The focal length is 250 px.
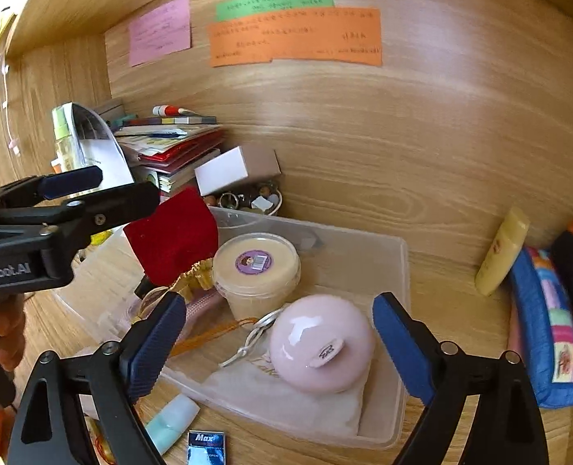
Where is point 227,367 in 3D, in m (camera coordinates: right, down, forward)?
(-0.039, 0.092, 0.151)

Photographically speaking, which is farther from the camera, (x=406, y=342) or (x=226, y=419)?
(x=226, y=419)

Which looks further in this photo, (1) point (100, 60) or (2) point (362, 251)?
(1) point (100, 60)

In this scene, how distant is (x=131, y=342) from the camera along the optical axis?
0.07 metres

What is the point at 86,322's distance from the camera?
203mm

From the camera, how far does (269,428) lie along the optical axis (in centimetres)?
14.1

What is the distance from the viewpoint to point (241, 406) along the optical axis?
133mm

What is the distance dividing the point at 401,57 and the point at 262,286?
0.24 m

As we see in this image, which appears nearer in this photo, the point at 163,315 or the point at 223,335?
the point at 163,315

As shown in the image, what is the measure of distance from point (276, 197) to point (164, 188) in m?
0.13

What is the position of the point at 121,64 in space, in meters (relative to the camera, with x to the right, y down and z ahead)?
(-0.293, -0.300, 0.301)

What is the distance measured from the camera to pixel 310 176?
0.979 feet

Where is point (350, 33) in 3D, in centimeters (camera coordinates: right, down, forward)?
(6.5, -19.7, 18.6)

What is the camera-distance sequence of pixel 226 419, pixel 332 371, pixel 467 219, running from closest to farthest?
pixel 332 371 → pixel 226 419 → pixel 467 219

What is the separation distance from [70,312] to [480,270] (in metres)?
0.49

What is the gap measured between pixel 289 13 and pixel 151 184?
0.765 feet

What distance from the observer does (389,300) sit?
0.10 m

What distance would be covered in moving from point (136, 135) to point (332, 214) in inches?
10.60

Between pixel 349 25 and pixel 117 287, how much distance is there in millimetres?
387

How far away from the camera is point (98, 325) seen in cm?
20.1

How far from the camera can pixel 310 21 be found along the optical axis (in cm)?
19.2

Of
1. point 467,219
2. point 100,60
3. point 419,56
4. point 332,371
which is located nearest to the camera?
point 332,371

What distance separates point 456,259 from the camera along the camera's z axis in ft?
0.88
